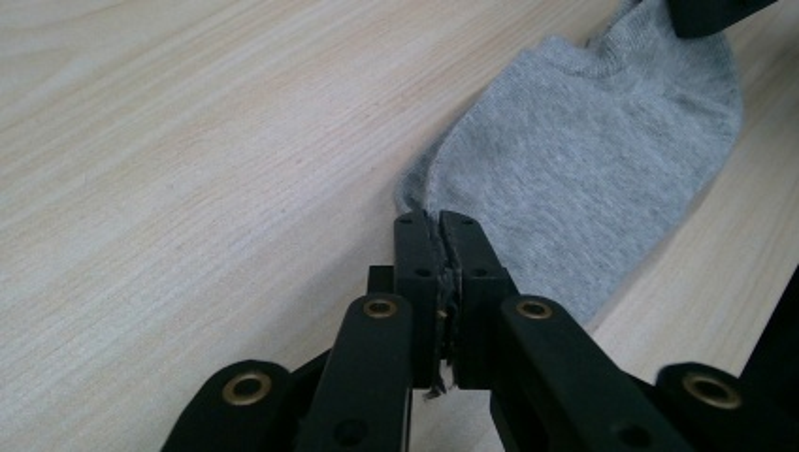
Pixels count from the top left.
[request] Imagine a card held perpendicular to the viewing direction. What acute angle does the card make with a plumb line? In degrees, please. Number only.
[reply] 64
